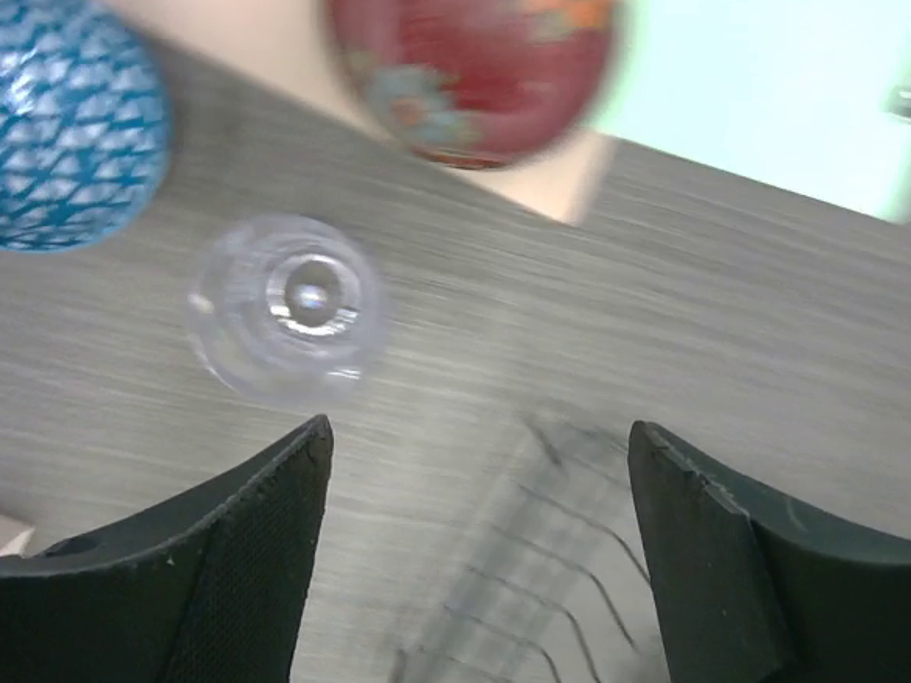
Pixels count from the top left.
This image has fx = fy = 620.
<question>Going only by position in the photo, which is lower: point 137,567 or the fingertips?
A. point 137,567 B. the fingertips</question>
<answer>A. point 137,567</answer>
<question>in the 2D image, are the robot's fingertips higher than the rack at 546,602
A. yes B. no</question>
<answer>A. yes</answer>
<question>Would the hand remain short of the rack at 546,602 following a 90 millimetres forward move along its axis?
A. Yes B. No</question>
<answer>B. No</answer>
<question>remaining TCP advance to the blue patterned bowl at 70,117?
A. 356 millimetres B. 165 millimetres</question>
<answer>B. 165 millimetres</answer>
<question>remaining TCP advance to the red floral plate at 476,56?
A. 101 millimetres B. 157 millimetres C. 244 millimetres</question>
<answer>C. 244 millimetres</answer>
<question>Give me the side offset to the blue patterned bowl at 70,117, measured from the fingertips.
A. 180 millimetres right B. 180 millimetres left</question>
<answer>B. 180 millimetres left</answer>
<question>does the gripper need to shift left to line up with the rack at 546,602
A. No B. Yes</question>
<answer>A. No</answer>
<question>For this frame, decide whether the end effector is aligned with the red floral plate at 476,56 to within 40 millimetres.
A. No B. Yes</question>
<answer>B. Yes</answer>
